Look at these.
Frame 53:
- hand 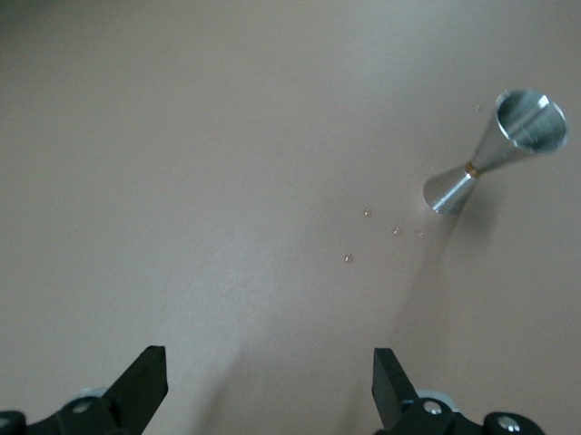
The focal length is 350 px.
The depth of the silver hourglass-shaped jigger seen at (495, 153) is 9.4 inches.
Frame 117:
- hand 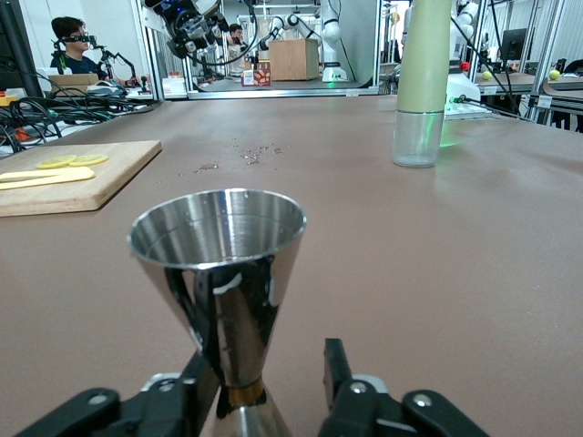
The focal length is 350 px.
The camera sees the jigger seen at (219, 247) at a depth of 4.5 inches.
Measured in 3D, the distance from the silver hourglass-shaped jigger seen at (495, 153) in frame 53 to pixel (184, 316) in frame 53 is 9.9 inches.
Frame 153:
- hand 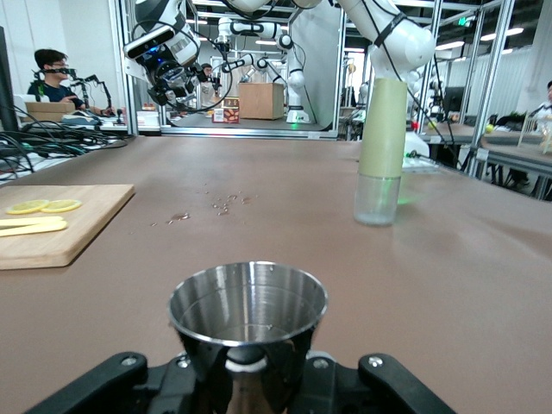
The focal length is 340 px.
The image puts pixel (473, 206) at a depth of 28.3 inches.
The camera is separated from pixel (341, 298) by 14.1 inches.
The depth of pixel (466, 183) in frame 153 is 36.6 inches.
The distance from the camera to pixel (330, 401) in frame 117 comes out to 5.2 inches.
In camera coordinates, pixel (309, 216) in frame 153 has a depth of 23.9 inches.
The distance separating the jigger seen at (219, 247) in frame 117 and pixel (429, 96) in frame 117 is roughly 19.8 inches.
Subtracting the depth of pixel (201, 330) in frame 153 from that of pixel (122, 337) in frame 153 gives 6.4 inches.
